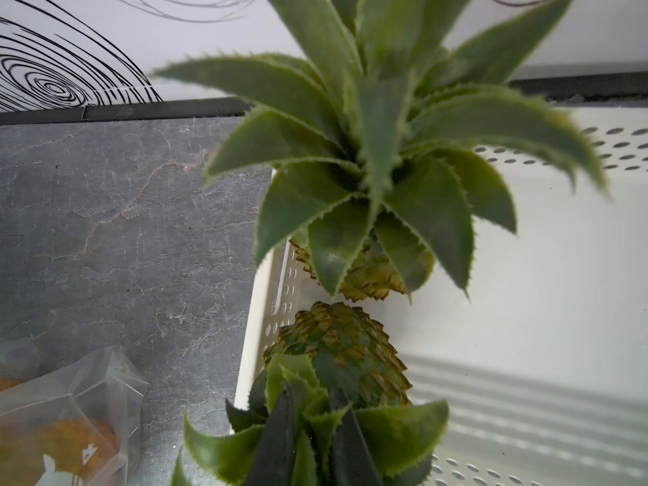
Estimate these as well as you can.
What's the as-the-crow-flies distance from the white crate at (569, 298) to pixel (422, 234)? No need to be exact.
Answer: The straight-line distance between the white crate at (569, 298) and pixel (422, 234) is 249 mm.
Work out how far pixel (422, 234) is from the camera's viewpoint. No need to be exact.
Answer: Relative to the camera, pixel (422, 234) sits at a depth of 81 mm.
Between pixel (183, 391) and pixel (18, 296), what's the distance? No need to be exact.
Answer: The real-world distance between pixel (183, 391) and pixel (18, 296) is approximately 261 mm.
